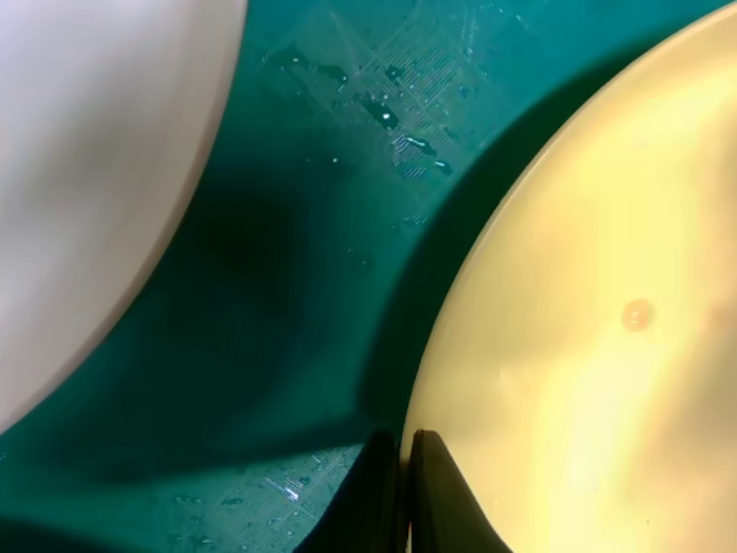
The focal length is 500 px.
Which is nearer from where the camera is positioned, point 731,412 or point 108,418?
point 108,418

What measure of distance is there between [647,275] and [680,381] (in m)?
0.029

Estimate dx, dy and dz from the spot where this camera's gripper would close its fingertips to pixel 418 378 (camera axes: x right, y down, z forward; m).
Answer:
(0.004, -0.013, 0.008)

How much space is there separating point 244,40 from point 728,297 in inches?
4.62

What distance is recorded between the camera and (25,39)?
0.260ft

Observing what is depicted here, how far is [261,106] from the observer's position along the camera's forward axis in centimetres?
9.0

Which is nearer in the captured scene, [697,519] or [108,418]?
[108,418]

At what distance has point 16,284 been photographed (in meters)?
0.085

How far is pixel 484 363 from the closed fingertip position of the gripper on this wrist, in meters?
0.026

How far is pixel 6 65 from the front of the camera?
0.080 metres

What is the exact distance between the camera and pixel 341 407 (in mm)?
103

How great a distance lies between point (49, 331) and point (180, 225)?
28 millimetres

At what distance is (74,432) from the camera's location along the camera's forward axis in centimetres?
9.7

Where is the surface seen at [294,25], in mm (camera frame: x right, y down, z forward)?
(-13, -44, 88)

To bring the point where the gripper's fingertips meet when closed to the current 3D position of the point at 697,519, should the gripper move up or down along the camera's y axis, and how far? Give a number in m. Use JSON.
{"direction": "down", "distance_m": 0.029}

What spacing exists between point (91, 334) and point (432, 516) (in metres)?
0.067

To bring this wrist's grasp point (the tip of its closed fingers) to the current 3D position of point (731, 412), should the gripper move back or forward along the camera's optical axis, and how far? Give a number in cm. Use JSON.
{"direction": "forward", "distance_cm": 2.2}

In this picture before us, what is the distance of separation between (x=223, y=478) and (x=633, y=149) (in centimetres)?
10.7

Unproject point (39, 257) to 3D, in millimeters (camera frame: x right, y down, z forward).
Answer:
(-54, -3, 85)

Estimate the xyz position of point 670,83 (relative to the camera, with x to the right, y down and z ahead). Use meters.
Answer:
(0.061, -0.039, 0.096)

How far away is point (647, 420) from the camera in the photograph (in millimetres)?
114

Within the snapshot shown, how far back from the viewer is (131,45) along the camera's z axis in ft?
0.267

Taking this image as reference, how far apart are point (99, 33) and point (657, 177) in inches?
4.19

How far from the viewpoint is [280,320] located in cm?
9.8

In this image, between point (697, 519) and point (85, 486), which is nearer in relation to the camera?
point (85, 486)
